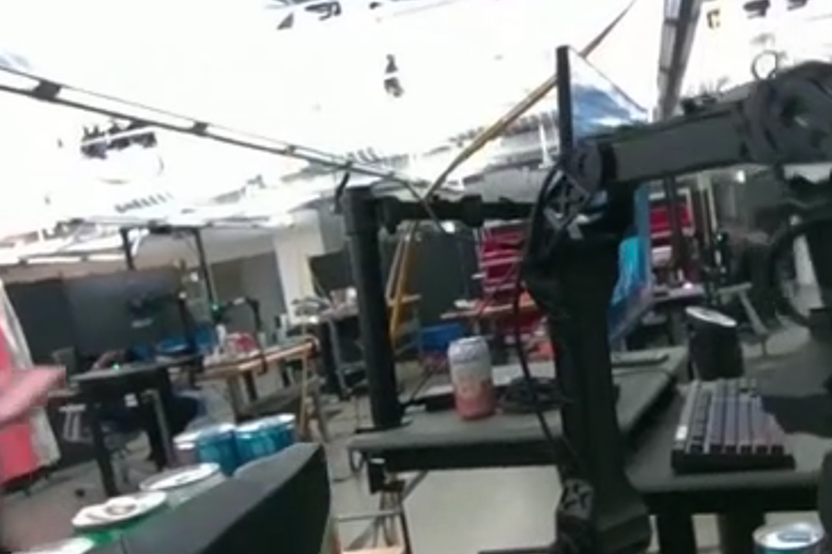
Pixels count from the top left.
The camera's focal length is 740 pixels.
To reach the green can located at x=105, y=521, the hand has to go left.
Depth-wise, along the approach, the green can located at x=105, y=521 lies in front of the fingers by 280 mm.
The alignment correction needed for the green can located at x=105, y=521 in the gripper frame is 253 mm to the left and 191 mm down.
